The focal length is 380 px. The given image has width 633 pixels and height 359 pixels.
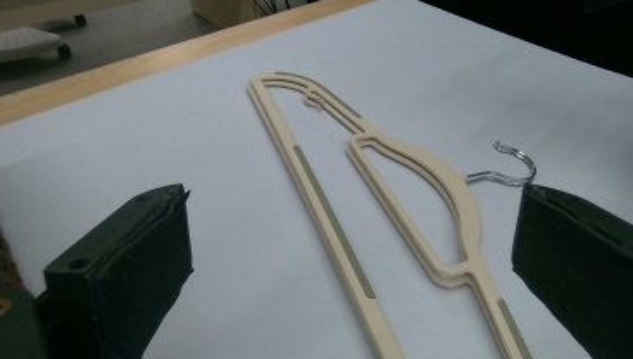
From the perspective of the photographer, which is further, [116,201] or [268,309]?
[116,201]

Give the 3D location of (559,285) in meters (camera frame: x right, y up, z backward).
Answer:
(0.053, -0.023, -0.081)

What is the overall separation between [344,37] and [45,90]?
0.372m

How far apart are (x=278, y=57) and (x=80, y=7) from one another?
1149mm

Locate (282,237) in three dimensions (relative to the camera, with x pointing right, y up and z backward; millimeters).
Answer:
(-25, -42, -271)

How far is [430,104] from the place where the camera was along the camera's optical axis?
1.322ft

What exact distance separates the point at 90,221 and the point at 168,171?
7.0 cm

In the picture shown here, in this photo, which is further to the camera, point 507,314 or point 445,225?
point 445,225

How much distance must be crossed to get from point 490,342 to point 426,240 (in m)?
0.077

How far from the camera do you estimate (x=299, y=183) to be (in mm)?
306

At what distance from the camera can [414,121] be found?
38.0 centimetres

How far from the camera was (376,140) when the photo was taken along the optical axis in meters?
0.347

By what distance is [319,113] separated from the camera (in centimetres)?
38.3

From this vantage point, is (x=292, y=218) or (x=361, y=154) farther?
(x=361, y=154)

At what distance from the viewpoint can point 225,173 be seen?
1.032ft

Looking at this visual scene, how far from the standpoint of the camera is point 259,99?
384 mm

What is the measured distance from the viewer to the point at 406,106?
0.399 meters

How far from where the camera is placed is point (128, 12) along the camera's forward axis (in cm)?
200.9

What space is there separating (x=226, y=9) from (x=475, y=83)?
164.5cm

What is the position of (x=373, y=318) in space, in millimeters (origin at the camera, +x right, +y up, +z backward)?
(34, -83, -223)

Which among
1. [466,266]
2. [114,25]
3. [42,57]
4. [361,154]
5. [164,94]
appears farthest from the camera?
[114,25]

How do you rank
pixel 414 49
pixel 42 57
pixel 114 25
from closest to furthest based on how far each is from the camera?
1. pixel 414 49
2. pixel 42 57
3. pixel 114 25

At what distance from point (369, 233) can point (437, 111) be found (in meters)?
0.185
